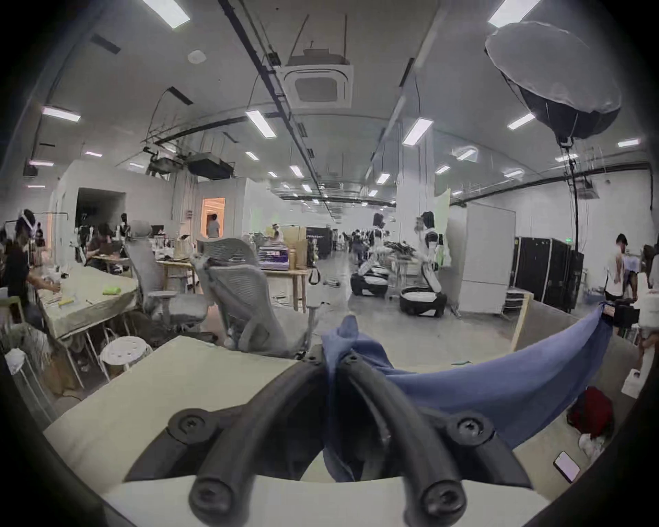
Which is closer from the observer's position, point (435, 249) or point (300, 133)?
point (435, 249)

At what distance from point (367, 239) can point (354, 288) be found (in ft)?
3.11

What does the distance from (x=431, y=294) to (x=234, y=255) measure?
2.63m

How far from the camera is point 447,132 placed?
15.062ft

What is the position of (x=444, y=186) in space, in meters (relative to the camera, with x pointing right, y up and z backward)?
(4.029, 2.735, -5.809)

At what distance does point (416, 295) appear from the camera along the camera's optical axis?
2.59 metres

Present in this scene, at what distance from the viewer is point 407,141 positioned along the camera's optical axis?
3568 mm

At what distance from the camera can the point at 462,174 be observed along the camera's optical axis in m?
5.54

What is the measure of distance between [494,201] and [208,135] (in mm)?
10670

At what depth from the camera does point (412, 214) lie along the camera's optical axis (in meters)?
5.18

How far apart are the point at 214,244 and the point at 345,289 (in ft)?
11.06

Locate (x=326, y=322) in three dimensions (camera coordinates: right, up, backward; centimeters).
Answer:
(-3.9, -70.2, -228.8)

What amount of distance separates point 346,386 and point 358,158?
25.853 ft

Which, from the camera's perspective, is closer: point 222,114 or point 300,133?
point 222,114

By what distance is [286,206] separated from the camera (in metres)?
7.67

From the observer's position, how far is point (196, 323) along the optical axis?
1150 millimetres

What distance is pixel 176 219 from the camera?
5372 mm

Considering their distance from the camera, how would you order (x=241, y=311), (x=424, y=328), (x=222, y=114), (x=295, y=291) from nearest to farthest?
(x=241, y=311) → (x=295, y=291) → (x=424, y=328) → (x=222, y=114)

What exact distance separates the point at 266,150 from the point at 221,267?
697.2cm

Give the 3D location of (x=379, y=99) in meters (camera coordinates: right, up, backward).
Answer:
(1.244, 4.138, -3.657)

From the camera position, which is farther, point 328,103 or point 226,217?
point 226,217

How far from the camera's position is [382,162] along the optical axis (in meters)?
5.91

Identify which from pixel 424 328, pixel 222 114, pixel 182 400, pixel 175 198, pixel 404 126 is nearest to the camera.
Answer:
pixel 182 400
